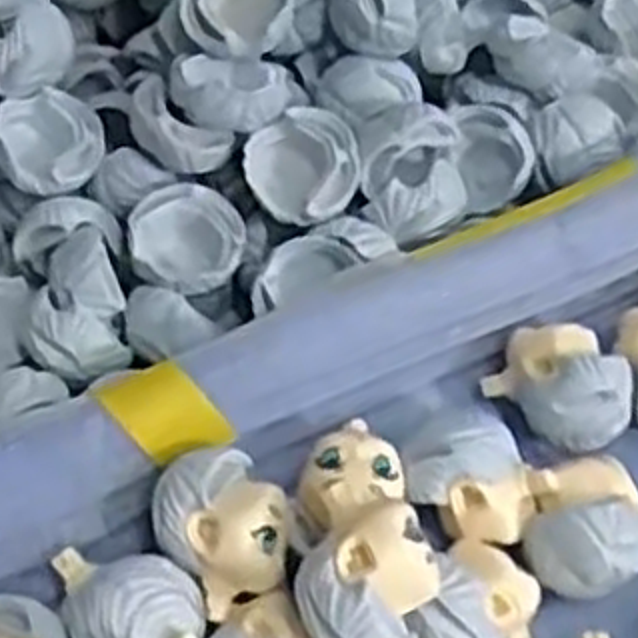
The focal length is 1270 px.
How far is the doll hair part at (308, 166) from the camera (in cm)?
26.8
